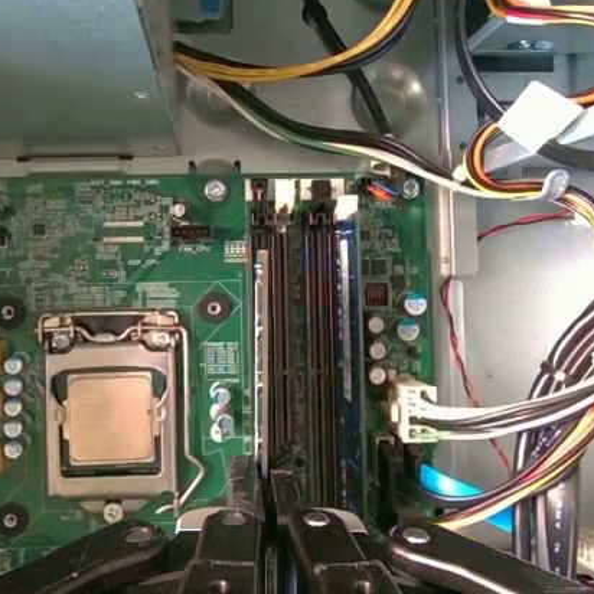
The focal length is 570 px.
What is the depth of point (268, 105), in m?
0.206
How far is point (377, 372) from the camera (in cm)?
20.1
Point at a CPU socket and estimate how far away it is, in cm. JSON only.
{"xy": [110, 362], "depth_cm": 20.5}
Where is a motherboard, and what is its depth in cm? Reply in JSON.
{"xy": [30, 362], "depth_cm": 20.6}
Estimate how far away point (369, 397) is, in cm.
20.4
